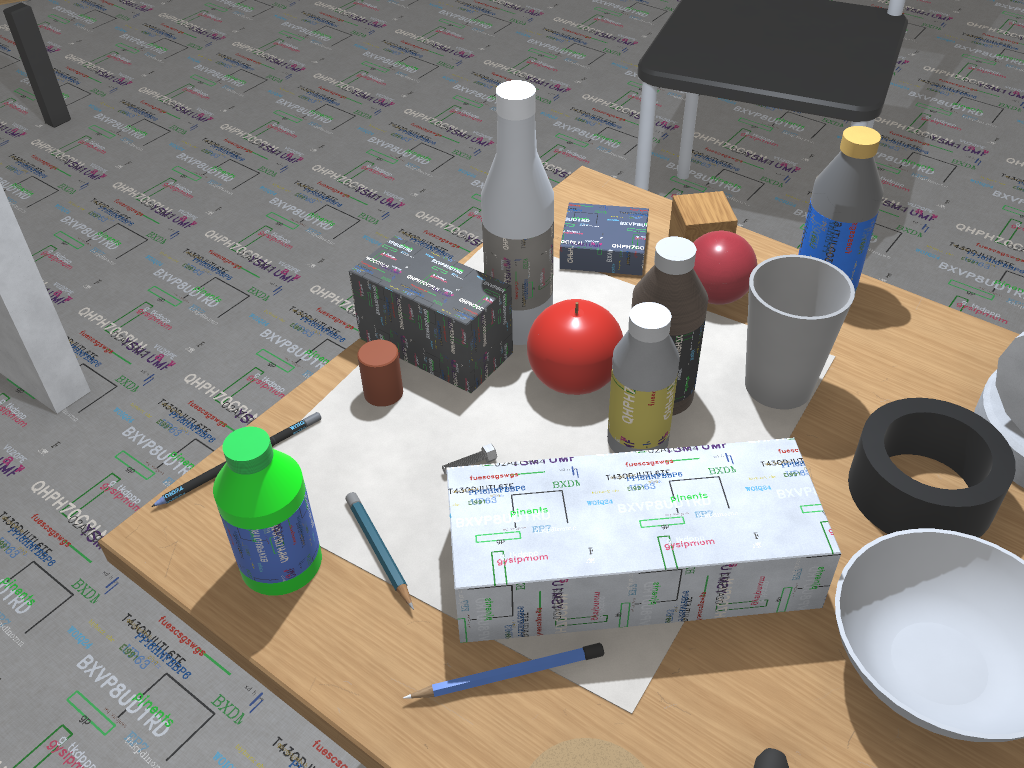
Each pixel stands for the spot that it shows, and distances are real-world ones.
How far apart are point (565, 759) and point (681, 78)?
1454 mm

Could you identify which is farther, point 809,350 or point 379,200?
point 379,200

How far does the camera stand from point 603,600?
668 mm

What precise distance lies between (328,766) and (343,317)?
0.95 meters

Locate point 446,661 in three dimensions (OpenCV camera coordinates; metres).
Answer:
(-0.044, 0.186, 0.679)

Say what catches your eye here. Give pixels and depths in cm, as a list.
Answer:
- bottle [266,514]: 65.7 cm

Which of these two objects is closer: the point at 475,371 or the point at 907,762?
the point at 907,762

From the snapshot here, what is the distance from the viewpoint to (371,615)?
2.314 feet

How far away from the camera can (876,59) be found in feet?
6.08

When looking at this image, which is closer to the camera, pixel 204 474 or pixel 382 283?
pixel 204 474

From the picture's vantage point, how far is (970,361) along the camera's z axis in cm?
87.8

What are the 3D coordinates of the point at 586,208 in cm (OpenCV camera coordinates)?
(7.4, -17.4, 100.4)

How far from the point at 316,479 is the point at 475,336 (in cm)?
17.0

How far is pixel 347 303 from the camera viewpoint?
2.10 meters

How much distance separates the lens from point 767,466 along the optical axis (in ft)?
2.33

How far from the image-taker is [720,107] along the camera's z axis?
2647 millimetres

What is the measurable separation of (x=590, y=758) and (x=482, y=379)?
34.4cm

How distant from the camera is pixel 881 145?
2.50 m
